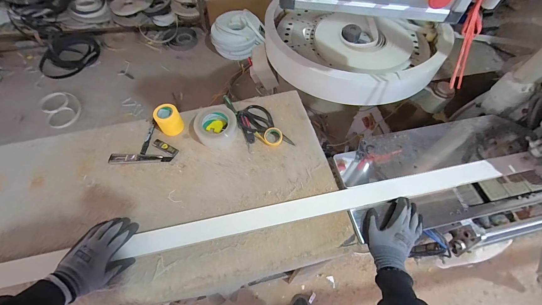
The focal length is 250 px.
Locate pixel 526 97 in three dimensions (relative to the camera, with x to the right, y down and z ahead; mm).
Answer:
(707, -151, 681)

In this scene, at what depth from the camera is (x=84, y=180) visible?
0.660 meters

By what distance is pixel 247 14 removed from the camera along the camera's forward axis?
6.966 ft

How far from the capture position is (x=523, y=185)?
66.1cm

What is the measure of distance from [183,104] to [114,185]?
1.466m

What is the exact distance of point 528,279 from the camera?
4.611 ft

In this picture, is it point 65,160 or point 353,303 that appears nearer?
point 65,160

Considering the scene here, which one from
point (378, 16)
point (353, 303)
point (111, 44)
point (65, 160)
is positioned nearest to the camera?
point (65, 160)

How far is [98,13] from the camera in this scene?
7.092ft

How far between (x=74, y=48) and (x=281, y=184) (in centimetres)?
248.4

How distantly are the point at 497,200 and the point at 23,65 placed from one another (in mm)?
3115

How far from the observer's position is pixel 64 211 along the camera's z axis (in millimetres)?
605

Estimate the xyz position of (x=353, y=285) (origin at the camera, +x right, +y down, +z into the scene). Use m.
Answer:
(0.457, 0.735, 1.359)

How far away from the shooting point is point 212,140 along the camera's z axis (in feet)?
2.368

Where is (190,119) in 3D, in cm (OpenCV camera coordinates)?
(-24.9, -10.4, 76.2)

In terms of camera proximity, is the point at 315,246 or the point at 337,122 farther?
the point at 337,122

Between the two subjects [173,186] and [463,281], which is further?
[463,281]

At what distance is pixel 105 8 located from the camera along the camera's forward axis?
2.182 meters

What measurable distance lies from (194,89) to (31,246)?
5.496 ft

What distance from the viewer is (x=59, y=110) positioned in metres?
1.846

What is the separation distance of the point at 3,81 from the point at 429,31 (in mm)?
2925

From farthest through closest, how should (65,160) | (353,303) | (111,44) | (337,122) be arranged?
1. (111,44)
2. (337,122)
3. (353,303)
4. (65,160)

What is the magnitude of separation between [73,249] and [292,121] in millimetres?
618
